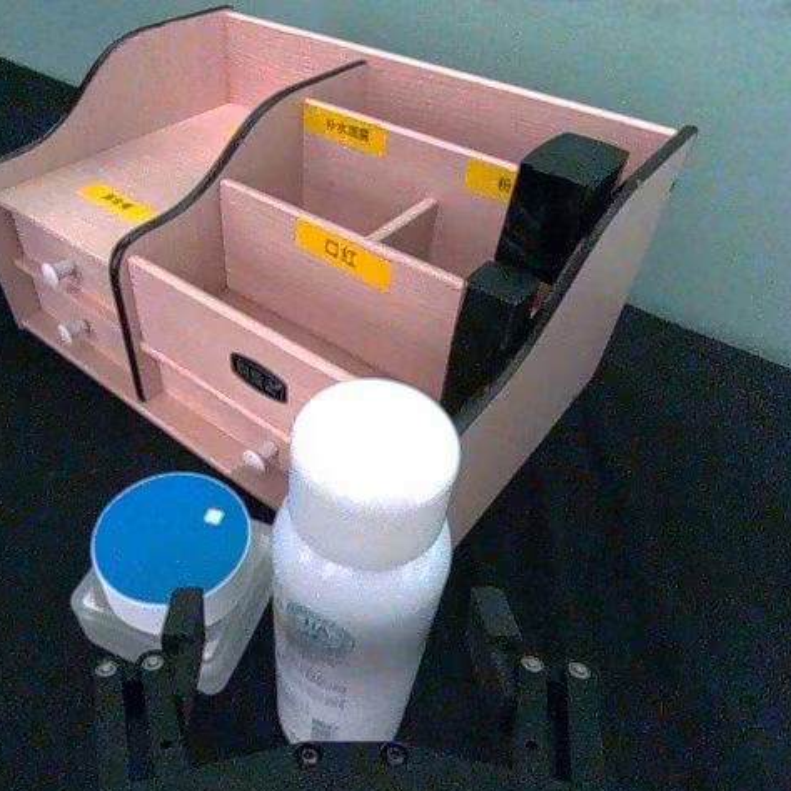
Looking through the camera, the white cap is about 12.9 cm away.
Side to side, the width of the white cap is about 3.3 cm.
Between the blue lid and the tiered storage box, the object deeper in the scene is the tiered storage box.
